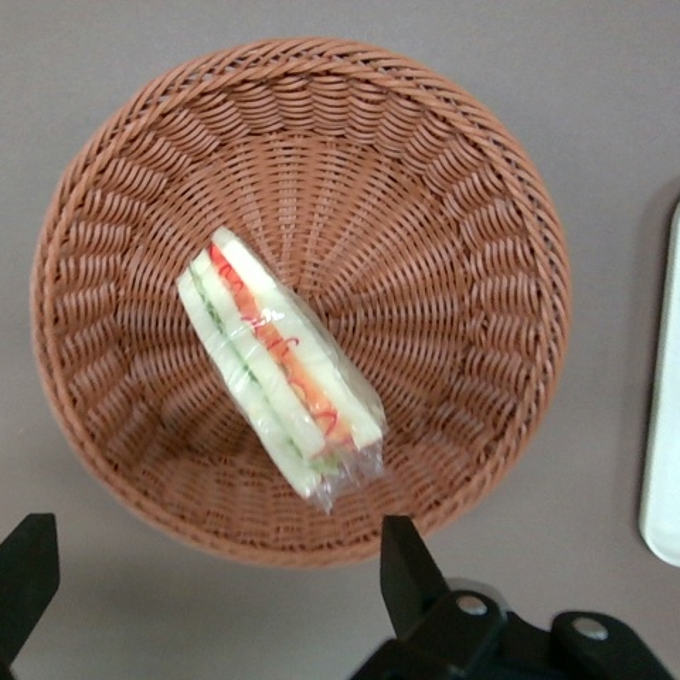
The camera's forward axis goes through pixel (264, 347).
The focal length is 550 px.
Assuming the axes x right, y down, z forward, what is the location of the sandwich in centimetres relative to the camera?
(0.7, 0.9, 26.3)

